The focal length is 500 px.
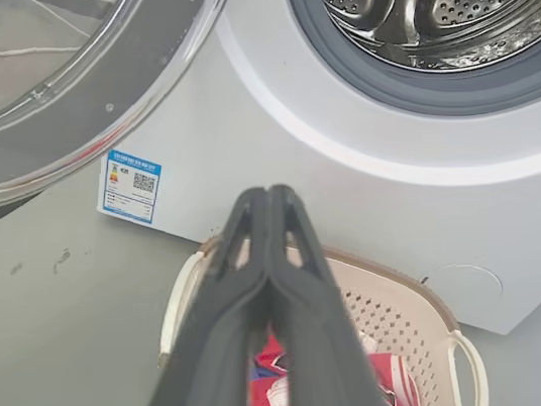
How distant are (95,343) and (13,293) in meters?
0.120

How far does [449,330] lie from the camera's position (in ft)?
1.766

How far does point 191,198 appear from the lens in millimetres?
633

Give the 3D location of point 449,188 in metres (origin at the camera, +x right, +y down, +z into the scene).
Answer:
(0.203, -0.016, 0.554)

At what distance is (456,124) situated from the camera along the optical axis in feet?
1.707

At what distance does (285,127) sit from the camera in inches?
21.16

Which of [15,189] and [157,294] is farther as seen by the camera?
[157,294]

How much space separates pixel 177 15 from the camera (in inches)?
12.33

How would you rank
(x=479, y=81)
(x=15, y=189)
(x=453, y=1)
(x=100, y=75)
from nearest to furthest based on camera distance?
(x=15, y=189) → (x=100, y=75) → (x=479, y=81) → (x=453, y=1)

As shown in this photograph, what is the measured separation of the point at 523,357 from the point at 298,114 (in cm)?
51.7

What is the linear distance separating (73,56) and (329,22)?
255 millimetres

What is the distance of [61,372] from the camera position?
0.555 meters

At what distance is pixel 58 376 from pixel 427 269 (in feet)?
1.496

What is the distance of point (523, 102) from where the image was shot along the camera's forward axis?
0.492m

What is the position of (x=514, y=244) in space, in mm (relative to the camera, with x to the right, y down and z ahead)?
(298, 52, 596)

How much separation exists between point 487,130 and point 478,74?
0.062m

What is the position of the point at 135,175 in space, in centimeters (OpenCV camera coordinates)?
(-17.0, -3.5, 62.4)

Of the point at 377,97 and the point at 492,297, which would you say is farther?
the point at 492,297

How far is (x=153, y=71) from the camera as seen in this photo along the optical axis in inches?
12.52

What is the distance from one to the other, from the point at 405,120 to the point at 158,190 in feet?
1.040

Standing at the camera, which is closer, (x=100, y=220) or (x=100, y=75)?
(x=100, y=75)

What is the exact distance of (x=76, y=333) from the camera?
590 mm

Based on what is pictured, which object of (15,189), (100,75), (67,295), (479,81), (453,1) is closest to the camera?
(15,189)
